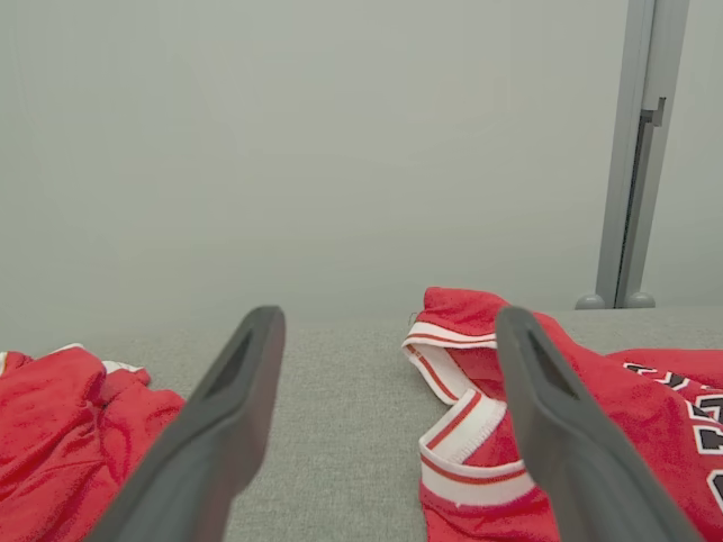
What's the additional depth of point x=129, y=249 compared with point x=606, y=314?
by 0.340 metres

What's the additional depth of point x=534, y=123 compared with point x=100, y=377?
by 0.317 metres

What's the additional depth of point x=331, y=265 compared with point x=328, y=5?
by 0.131 metres

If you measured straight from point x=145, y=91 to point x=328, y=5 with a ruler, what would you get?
I get 0.249 metres.

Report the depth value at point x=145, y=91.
0.695 metres from the camera.

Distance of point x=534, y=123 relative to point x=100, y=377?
Roughly 0.549 metres.

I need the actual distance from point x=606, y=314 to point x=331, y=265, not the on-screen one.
About 0.408 metres apart.

